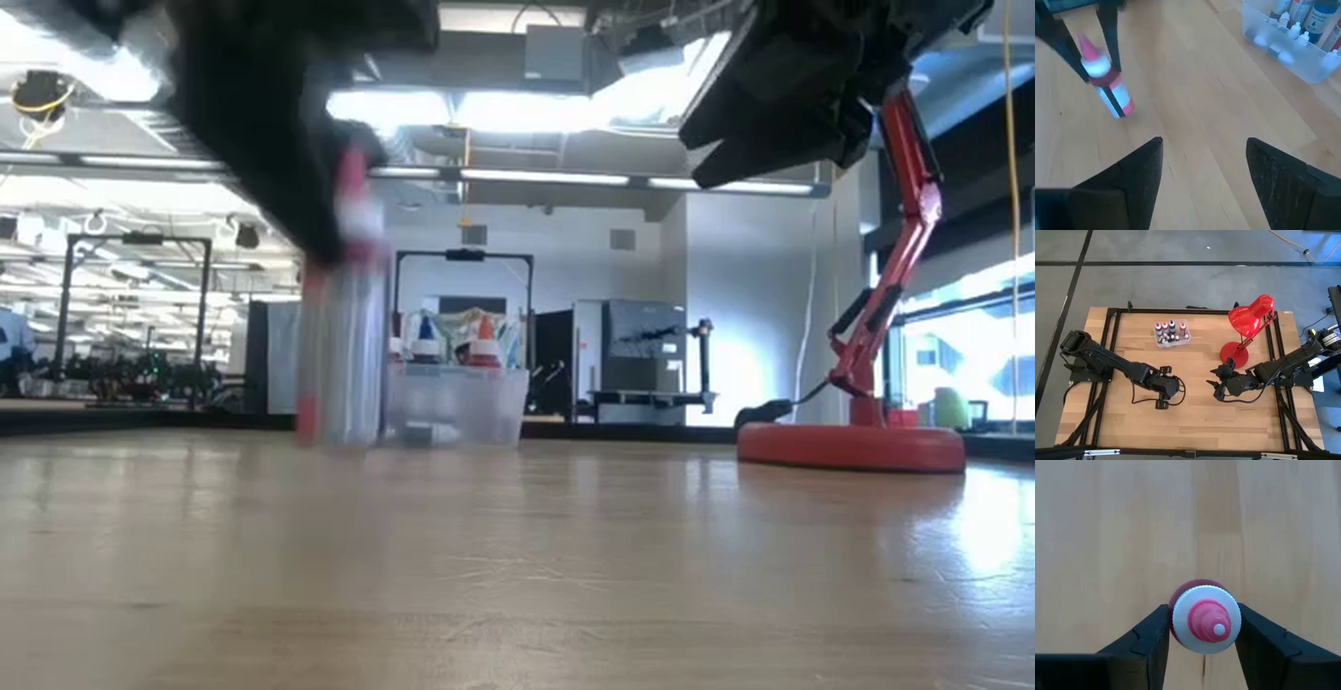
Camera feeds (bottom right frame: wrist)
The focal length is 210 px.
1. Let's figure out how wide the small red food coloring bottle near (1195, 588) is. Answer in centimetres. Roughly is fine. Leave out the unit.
3
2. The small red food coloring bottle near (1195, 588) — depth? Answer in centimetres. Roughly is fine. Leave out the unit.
8
